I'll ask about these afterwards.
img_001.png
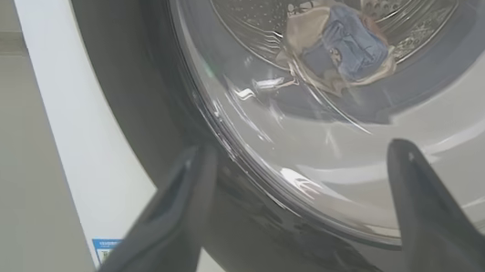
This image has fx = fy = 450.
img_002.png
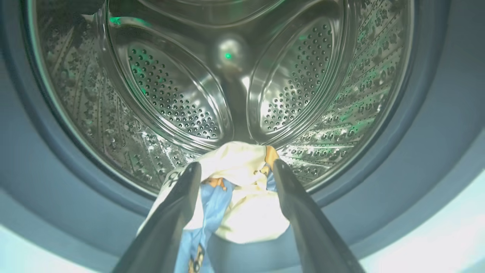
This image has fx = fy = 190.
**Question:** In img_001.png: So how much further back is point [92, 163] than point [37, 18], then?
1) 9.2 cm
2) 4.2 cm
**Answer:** 1

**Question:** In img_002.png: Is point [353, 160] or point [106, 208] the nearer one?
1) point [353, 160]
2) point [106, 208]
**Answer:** 2

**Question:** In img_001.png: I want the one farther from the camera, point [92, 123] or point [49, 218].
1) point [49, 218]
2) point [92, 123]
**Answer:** 1

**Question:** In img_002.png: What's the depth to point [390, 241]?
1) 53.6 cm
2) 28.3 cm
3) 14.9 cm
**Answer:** 3

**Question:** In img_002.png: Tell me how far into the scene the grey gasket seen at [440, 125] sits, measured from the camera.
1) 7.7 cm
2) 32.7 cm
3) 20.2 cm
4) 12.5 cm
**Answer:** 4

